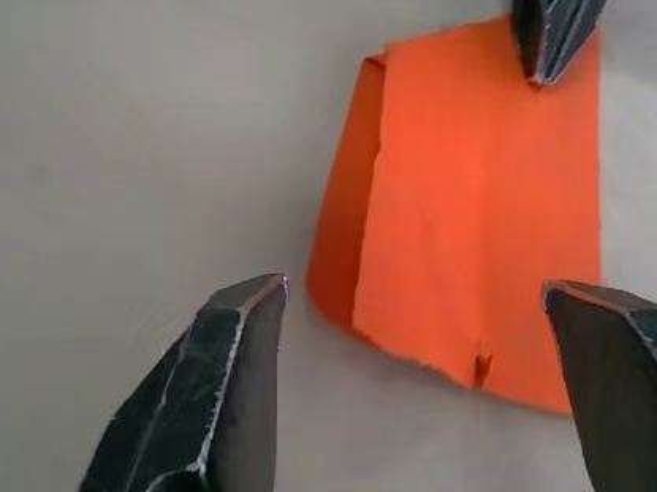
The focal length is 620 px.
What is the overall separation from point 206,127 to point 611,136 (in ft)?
0.365

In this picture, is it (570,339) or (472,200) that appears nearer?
(570,339)

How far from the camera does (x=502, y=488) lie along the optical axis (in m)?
0.120

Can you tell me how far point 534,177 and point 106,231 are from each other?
0.337 ft

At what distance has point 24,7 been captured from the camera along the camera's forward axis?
124 millimetres

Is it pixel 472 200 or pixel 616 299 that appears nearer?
pixel 616 299

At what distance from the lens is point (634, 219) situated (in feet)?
0.514

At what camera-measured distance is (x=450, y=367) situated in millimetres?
127

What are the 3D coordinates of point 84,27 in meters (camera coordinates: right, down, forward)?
(-0.049, -0.044, 0.127)

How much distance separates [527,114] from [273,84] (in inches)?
2.83

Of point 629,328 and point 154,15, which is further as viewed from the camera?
point 154,15

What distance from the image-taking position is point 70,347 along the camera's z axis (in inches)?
4.17

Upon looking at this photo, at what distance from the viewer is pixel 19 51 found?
12.1 centimetres

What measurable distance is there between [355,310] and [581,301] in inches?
1.93

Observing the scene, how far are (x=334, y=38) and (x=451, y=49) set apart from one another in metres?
0.035

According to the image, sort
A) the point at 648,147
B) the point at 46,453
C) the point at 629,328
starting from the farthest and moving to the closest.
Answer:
the point at 648,147 > the point at 46,453 > the point at 629,328

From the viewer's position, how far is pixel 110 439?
2.52 inches

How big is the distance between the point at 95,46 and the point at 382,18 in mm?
69

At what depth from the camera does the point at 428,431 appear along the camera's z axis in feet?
0.393

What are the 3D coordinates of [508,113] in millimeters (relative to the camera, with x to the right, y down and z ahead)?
(49, -36, 162)

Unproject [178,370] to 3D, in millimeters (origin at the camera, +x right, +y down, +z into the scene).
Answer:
(-16, 14, 70)

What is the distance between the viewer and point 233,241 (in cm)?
12.1

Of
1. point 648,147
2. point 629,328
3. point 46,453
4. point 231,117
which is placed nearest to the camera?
point 629,328
